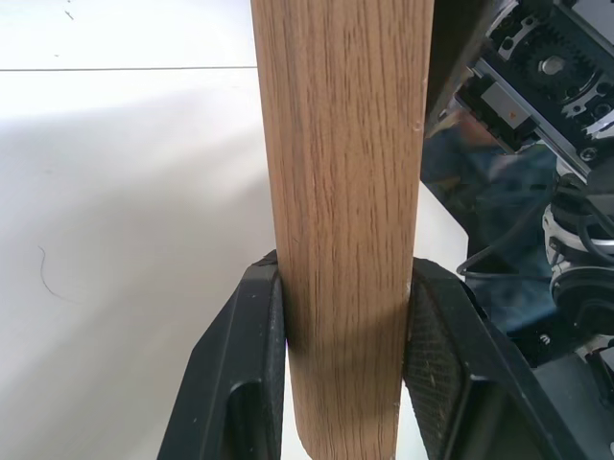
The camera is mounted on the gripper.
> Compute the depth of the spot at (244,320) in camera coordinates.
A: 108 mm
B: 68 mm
B
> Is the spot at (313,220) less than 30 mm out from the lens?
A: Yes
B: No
B
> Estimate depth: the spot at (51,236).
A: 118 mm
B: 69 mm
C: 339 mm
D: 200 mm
D
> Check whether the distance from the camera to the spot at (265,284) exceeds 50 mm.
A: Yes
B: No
A
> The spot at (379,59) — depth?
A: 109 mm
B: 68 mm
B
